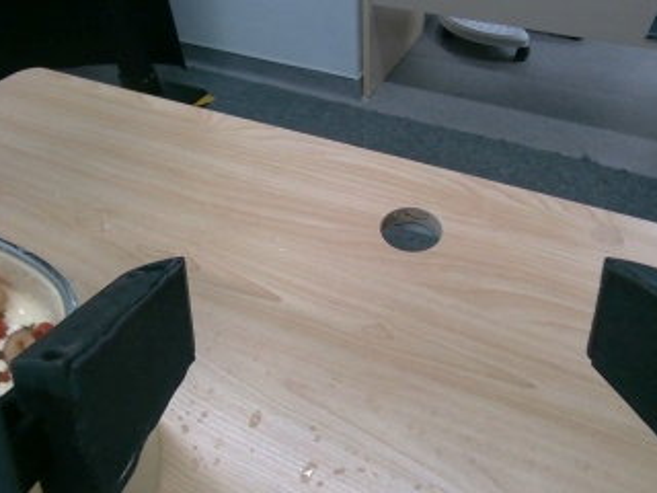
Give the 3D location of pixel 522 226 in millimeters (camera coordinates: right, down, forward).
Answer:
(159, -16, 355)

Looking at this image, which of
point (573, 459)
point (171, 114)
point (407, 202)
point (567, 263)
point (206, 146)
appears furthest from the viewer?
point (171, 114)

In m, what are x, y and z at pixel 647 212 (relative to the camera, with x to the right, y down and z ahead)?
(0.871, -0.092, 1.163)

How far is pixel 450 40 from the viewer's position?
187.7 cm

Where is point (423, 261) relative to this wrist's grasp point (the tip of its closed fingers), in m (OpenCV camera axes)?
(0.058, 0.003, 0.225)

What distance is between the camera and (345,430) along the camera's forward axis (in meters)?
0.258

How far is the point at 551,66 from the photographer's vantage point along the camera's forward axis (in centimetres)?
169.1

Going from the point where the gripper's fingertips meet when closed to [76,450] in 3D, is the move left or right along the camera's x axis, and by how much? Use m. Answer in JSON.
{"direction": "left", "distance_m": 0.048}

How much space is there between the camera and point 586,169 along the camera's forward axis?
1290 mm

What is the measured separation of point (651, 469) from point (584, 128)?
145.6cm

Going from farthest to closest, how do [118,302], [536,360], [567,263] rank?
[567,263]
[536,360]
[118,302]

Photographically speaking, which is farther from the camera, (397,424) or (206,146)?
(206,146)

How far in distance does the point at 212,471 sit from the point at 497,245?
9.93 inches

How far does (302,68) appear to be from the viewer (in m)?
1.636

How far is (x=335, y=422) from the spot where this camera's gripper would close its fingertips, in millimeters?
177

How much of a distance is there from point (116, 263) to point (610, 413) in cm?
35.7

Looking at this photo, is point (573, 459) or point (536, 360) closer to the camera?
point (573, 459)

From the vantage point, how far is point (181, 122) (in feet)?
1.589

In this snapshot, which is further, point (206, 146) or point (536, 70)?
point (536, 70)

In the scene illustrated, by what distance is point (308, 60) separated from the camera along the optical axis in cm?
160.9

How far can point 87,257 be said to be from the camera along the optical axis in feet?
1.184

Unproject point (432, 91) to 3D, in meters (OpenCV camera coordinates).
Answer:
(0.382, -0.568, 1.613)

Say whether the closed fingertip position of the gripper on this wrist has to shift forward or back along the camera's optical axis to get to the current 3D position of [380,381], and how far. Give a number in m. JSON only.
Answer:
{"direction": "forward", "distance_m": 0.164}

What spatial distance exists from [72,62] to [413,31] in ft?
4.176

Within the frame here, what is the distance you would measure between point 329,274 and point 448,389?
0.119 m

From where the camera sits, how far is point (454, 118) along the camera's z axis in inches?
58.86

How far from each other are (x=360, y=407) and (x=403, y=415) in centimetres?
2.6
